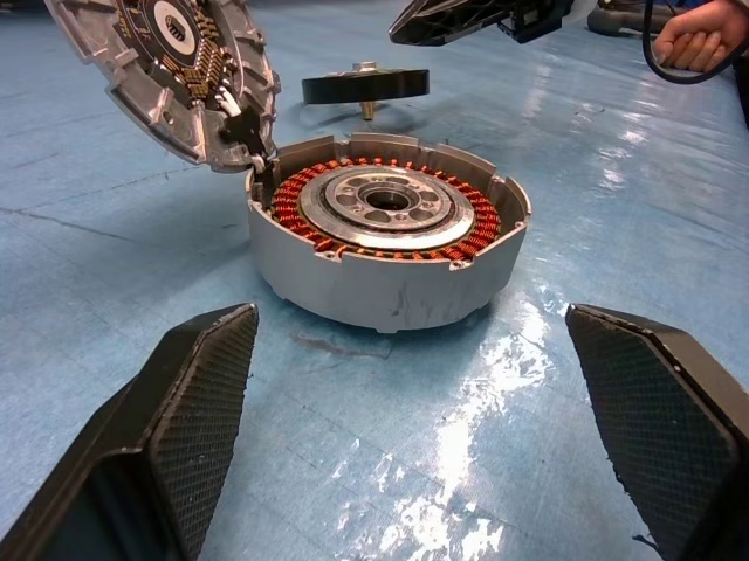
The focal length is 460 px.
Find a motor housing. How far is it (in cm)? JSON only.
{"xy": [386, 244], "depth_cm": 13.6}
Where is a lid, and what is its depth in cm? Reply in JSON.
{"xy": [164, 64], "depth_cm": 13.3}
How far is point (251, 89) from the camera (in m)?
0.165
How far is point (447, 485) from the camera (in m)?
0.107
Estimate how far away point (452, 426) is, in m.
0.120
